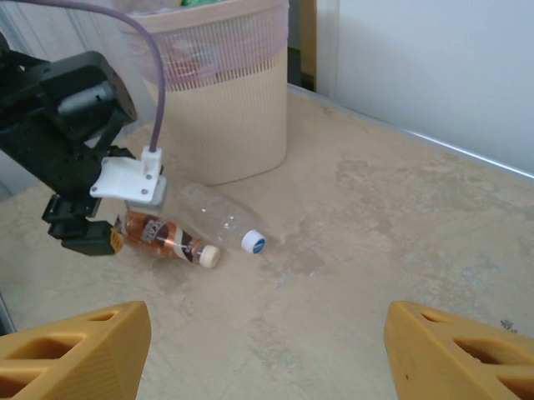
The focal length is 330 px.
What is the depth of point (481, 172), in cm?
56.4
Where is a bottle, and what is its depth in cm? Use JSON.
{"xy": [151, 233], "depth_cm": 47.4}
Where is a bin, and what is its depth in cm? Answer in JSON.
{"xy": [223, 49], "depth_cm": 42.9}
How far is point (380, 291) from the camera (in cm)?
43.3
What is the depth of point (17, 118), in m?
0.281
